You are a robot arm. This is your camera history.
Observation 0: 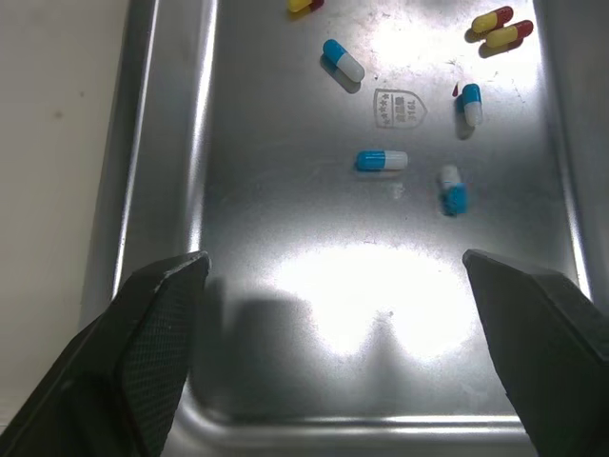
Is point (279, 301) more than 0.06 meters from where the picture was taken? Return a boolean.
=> true
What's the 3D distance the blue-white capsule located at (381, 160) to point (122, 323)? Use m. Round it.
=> about 0.11 meters
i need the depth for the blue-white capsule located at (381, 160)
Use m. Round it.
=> about 0.15 meters
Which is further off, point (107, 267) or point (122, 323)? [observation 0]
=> point (107, 267)
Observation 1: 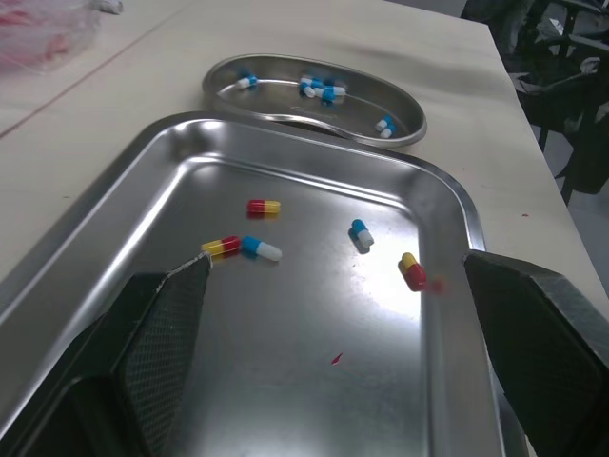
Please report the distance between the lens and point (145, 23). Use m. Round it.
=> about 0.40 meters
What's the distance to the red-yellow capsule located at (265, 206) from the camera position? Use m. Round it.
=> about 0.23 meters
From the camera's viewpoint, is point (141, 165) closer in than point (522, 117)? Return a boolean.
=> true
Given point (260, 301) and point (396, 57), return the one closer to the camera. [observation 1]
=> point (260, 301)
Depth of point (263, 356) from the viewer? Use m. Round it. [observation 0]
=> about 0.13 meters
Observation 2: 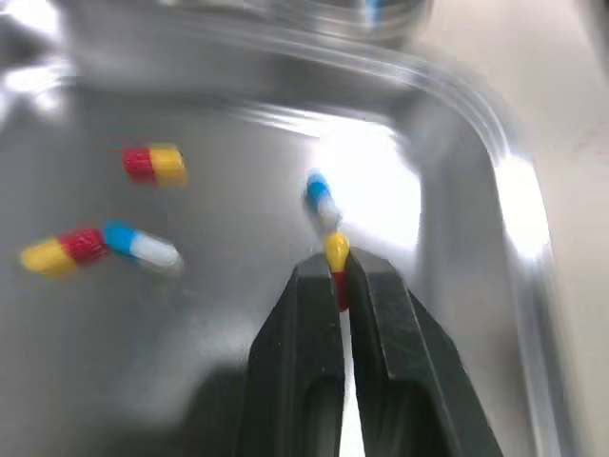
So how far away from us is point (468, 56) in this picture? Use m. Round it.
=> about 0.18 meters
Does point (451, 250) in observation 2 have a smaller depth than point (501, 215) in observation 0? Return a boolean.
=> true
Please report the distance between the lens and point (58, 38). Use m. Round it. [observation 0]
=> about 0.16 meters
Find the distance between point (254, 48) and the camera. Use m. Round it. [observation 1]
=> about 0.40 meters
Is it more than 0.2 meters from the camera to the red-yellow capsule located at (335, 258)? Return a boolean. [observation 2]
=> false
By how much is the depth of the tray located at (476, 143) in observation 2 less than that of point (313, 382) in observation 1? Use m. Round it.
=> 0.03 meters
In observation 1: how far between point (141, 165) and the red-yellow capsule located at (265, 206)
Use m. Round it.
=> about 0.07 meters
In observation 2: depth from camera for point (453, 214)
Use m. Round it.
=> about 0.13 meters
